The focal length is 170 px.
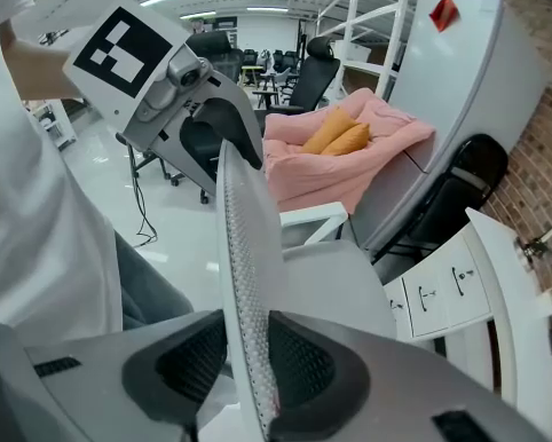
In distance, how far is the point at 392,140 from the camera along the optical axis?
67.4 cm

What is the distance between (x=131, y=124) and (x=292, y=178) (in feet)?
2.277

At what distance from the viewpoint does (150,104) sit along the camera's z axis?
0.348 ft

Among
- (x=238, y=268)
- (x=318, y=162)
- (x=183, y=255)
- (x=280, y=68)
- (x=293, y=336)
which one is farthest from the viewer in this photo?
(x=280, y=68)

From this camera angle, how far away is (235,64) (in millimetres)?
988

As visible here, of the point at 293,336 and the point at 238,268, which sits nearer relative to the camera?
the point at 293,336

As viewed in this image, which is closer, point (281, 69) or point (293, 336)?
point (293, 336)

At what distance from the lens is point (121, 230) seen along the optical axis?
1043 mm

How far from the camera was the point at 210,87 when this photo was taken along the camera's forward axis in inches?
5.40

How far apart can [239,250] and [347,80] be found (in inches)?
108.18

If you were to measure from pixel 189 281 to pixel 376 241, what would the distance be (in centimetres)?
123.3

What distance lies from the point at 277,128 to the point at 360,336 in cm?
118.6

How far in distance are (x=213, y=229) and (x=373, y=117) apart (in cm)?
121.7

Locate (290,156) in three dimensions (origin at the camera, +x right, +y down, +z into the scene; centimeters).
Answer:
(6.3, -26.8, 70.4)

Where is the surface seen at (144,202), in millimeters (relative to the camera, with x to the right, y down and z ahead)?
(-1120, -172, 1236)

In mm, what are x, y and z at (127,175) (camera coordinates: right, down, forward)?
(-1534, -496, 1399)

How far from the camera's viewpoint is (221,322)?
8.8cm

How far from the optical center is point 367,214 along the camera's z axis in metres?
1.114

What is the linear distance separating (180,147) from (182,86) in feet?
0.178

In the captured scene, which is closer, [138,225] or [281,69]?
[138,225]

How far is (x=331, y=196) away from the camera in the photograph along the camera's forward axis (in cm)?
90.1

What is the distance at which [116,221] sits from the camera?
107.9cm

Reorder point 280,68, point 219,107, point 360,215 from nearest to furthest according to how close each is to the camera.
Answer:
point 219,107 < point 360,215 < point 280,68
